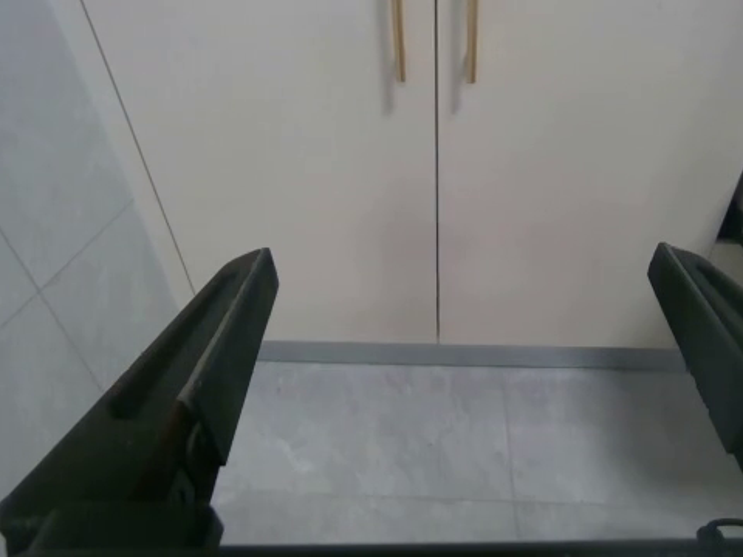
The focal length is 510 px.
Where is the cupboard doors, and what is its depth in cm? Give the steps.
Location: (431, 155)
Opposite edges: (149, 171), (435, 171)
Size in pixels = 435 − 149 = 286 px
Actual size ≈ 36.2 cm
Distance from the camera = focal length × actual size ÷ size in pixels = 510 × 36.2 ÷ 286 = 64.6 cm
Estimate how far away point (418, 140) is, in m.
0.606
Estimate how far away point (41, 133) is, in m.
0.524
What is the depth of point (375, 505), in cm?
75.8
